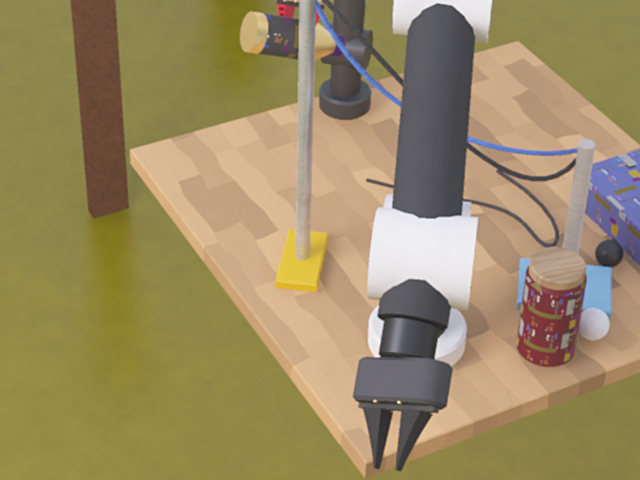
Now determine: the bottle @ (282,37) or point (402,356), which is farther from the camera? The bottle @ (282,37).
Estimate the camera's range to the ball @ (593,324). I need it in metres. About 2.13 m.
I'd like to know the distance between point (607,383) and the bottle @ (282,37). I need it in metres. About 0.63 m.
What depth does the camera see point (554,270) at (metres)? About 2.04 m.
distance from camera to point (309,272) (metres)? About 2.24 m.
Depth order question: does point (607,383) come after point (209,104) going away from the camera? No.
